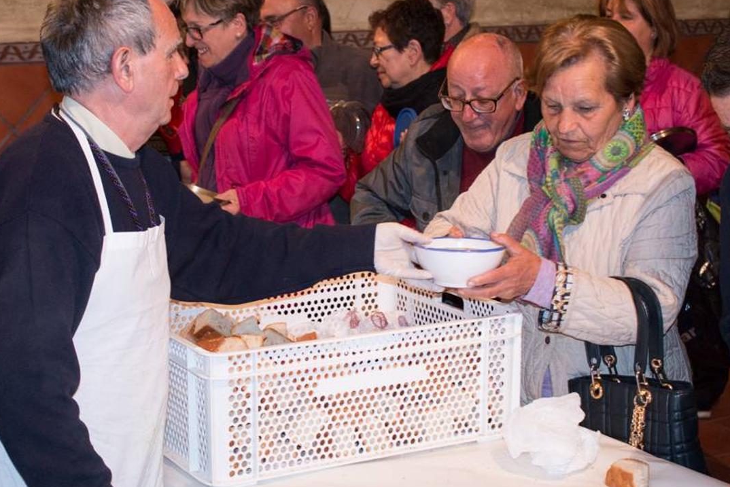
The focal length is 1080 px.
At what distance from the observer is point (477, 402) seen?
6.69 feet

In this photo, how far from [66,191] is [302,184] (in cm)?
169

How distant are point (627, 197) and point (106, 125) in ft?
3.85

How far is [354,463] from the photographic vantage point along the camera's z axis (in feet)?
6.34

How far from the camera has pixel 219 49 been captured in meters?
3.51

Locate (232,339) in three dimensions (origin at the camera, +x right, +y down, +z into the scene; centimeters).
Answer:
(-24, 17, 197)

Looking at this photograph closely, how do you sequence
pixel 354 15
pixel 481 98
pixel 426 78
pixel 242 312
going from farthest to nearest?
pixel 354 15 > pixel 426 78 > pixel 481 98 > pixel 242 312

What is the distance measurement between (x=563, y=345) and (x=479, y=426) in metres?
0.42

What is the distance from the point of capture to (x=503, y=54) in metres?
3.01

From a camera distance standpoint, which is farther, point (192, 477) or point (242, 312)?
point (242, 312)

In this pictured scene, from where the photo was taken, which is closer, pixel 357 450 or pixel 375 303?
pixel 357 450

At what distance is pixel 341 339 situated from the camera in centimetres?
183

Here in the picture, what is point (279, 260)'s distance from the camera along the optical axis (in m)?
2.19

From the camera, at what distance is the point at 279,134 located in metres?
3.41

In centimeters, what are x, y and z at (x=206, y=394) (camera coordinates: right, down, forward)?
(-26, 25, 179)

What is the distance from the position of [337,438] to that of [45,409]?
1.89ft

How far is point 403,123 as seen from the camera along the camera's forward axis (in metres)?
3.75

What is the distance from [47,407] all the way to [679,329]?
6.35 feet

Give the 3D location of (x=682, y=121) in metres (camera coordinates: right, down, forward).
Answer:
(1.06, -0.41, 3.60)

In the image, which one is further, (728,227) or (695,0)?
(695,0)

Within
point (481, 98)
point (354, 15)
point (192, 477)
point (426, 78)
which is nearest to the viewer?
point (192, 477)

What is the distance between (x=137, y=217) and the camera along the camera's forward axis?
176 cm

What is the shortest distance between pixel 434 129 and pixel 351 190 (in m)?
0.92
